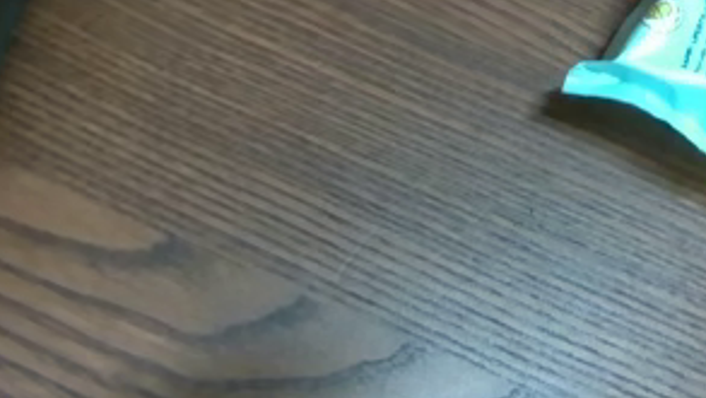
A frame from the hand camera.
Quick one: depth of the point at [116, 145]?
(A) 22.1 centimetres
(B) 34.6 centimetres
A
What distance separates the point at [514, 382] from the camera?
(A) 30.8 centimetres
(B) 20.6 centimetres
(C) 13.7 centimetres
B
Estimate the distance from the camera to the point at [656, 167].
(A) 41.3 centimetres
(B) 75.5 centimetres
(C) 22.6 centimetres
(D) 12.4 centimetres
C
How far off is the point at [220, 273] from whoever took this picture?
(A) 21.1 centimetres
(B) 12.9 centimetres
A
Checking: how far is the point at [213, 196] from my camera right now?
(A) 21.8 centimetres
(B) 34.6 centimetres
A
